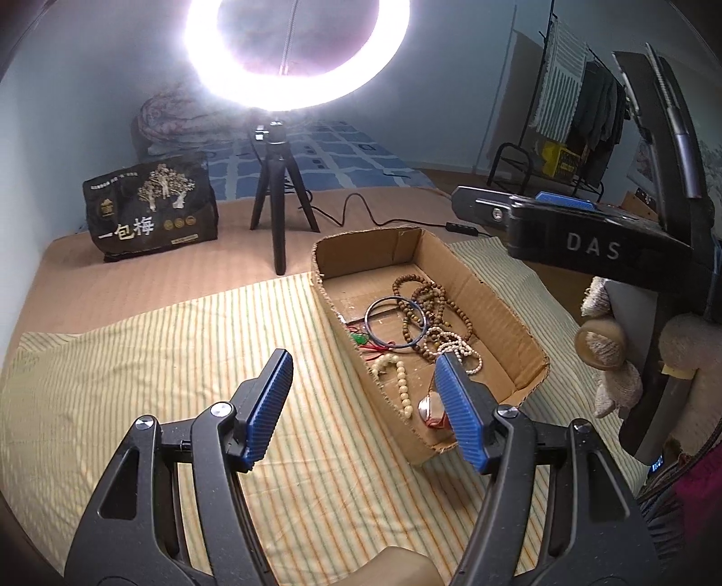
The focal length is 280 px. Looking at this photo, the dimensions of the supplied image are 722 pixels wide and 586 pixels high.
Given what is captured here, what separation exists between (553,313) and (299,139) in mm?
1011

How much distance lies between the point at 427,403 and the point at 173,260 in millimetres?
407

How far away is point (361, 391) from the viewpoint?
0.851 feet

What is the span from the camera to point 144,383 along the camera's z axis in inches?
8.49

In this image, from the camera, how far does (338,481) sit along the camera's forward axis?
0.192 metres

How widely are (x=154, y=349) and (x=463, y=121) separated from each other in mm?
2165

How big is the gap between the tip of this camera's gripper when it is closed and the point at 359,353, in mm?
93

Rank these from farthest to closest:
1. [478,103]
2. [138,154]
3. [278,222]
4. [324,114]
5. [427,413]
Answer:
[478,103] > [324,114] > [138,154] > [278,222] > [427,413]

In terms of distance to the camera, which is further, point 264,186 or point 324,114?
point 324,114

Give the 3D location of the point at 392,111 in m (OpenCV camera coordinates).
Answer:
(0.196, -1.109, 1.524)

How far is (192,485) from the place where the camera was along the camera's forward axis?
160 millimetres

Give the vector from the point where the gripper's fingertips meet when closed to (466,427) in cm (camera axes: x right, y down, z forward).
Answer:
(3.4, 1.1, -5.3)

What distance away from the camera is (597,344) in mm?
111

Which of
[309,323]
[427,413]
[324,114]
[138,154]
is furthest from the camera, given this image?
[324,114]

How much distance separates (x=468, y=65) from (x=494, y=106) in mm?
418

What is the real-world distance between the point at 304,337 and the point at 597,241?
280mm

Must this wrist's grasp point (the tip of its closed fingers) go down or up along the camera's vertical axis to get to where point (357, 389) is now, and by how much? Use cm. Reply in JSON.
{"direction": "down", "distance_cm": 6.7}

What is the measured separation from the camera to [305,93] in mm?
267

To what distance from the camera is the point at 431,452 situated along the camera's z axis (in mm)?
170

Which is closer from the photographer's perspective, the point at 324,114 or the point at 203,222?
the point at 203,222

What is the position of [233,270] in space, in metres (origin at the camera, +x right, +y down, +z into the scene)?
(-0.182, -0.021, 0.366)

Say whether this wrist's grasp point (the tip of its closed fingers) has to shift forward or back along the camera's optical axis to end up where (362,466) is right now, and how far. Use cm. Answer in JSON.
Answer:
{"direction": "forward", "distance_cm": 7.4}

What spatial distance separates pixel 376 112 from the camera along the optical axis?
1496 mm

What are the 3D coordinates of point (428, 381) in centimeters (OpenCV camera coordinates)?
(6.8, 9.9, 27.0)

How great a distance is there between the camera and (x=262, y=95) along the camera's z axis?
0.844 ft

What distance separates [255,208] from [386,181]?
0.401 m

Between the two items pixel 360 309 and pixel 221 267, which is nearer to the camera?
pixel 360 309
